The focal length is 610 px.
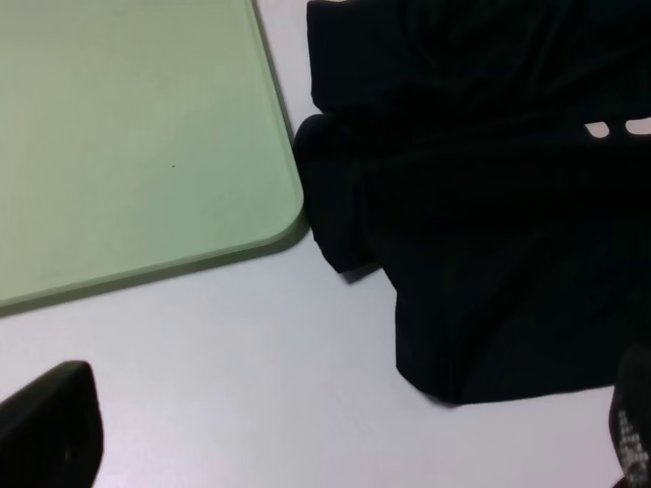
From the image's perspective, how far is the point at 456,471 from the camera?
1.108 ft

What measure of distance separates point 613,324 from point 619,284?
29 millimetres

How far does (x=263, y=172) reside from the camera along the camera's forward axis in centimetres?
44.1

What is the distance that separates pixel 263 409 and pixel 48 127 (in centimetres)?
27.7

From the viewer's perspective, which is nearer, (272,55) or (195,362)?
(195,362)

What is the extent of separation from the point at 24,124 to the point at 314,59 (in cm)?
22.6

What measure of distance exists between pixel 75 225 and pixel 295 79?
19.9 cm

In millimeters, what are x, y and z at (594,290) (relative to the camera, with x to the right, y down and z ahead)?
(164, 26, 386)

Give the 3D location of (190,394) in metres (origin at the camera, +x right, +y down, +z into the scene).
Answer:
(-0.082, 0.086, 0.364)

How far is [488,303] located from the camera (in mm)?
380

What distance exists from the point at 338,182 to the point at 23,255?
0.705 feet

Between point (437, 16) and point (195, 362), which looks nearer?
point (195, 362)

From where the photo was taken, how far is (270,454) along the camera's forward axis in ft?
1.13

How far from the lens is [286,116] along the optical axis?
18.55 inches

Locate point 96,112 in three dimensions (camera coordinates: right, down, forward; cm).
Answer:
(-18.0, -10.4, 47.7)

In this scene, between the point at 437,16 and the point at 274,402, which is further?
the point at 437,16

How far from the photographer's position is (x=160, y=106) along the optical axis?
0.48 metres

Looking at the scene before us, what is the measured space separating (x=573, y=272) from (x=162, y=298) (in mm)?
262

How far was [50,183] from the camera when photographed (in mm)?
444

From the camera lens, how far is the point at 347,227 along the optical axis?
1.258 ft

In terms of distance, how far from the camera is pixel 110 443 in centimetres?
35.1
